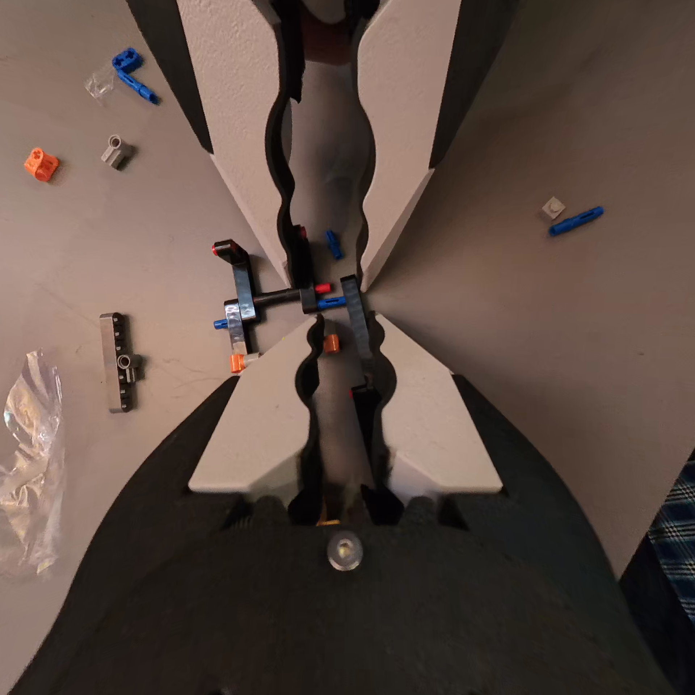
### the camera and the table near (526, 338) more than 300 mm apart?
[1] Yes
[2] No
[2]

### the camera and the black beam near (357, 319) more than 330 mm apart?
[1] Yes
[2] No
[2]

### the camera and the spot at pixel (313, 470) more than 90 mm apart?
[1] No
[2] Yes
[2]

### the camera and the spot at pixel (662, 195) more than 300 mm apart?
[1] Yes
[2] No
[2]

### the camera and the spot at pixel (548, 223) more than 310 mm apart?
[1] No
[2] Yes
[1]

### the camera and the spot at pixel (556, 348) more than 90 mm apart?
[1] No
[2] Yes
[2]

